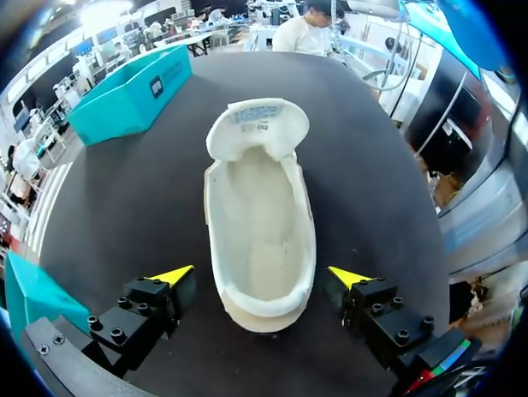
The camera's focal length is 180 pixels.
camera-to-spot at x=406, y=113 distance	130 cm
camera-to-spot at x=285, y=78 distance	47 cm
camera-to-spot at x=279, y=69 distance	52 cm
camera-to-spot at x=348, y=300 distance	7 cm
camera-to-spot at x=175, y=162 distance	30 cm
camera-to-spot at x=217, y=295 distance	19 cm
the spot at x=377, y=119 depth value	38 cm
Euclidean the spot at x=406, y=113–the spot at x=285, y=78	173 cm
